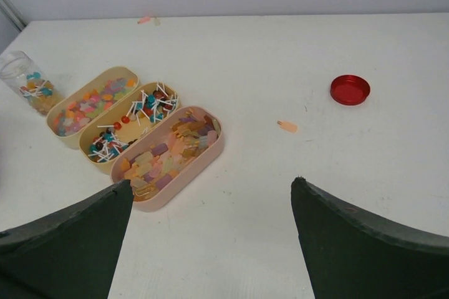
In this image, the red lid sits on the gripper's right.
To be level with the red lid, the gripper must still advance 0.318 meters.
